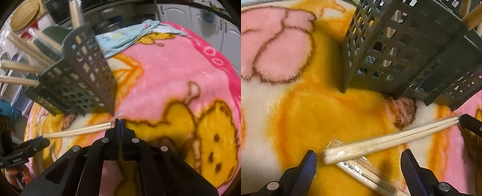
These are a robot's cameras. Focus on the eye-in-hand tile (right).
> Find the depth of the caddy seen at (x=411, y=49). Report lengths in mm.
121 mm
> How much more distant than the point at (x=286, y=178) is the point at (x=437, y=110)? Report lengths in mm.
124 mm
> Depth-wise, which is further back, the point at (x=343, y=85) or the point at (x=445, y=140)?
the point at (x=445, y=140)
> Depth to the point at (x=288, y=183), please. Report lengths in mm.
71 mm
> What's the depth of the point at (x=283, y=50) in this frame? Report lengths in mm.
148 mm
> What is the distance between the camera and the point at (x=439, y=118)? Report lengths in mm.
193 mm
